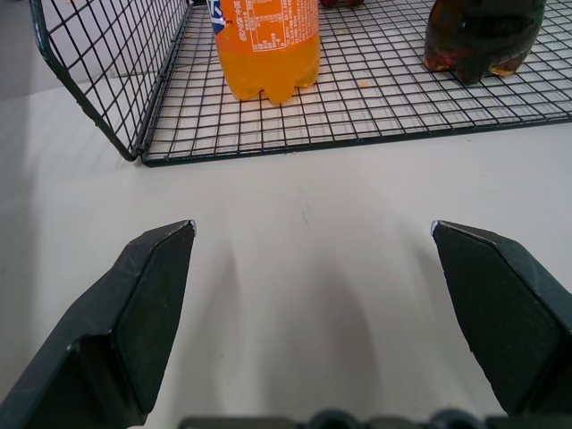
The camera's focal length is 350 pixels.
<question>Guess how far the point at (389, 109) is from the lens. Give it in millimeters.</question>
<answer>Approx. 208 millimeters</answer>
<question>At what distance from the camera does the point at (410, 308) appear in millimeters?</question>
<answer>Approx. 121 millimeters</answer>
<question>Is it the case that the point at (184, 229) is closer to the camera than the point at (151, 152)? (Y/N)</question>
<answer>Y</answer>
<question>If you stretched a string from the point at (389, 109) straight to the point at (410, 308), how long would it be in millimeters?</question>
<answer>Approx. 130 millimeters</answer>
<question>Tell me: the point at (399, 238) or the point at (327, 112), which is nearer the camera?</question>
<answer>The point at (399, 238)</answer>
